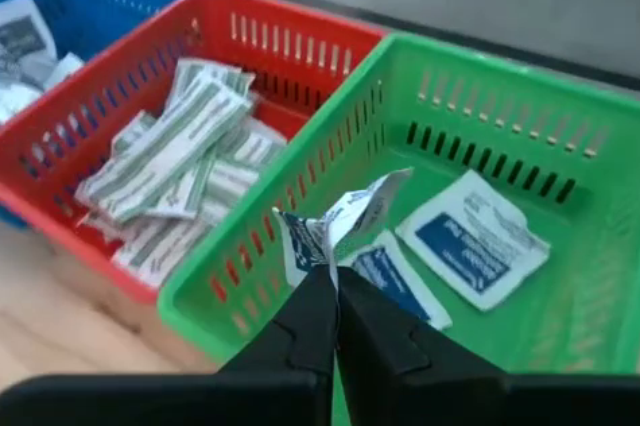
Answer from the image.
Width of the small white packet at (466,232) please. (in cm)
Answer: Approximately 5.0 cm.
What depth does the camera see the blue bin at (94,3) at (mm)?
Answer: That's 276 mm.
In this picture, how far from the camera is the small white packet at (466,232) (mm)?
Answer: It's 188 mm away.
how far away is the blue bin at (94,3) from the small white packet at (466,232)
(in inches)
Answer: Straight line: 10.2 in.
